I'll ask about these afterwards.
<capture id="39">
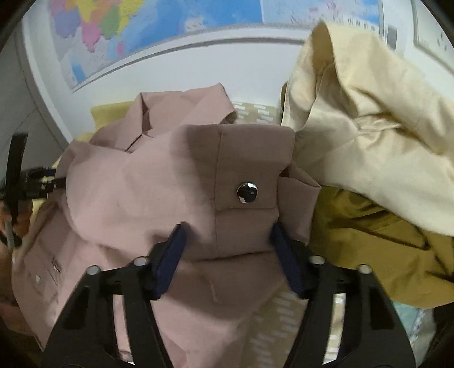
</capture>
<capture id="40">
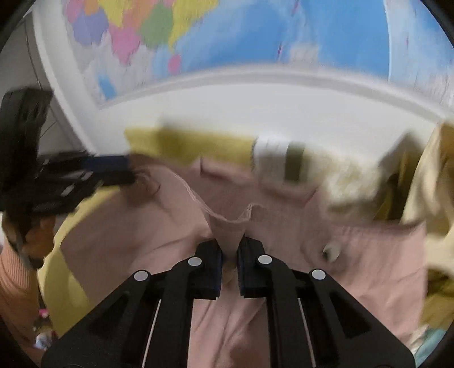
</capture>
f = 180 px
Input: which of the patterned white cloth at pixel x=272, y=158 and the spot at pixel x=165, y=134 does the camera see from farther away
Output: the spot at pixel x=165, y=134
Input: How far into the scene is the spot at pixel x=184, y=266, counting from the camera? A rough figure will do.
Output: 7 cm
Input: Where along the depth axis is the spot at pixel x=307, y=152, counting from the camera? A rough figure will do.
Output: 21 cm
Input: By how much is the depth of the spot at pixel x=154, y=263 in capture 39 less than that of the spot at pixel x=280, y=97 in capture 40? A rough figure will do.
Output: 10 cm
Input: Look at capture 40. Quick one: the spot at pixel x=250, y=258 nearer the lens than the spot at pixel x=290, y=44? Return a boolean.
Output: true
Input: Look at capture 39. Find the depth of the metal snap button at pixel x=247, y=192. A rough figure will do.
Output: 11 cm
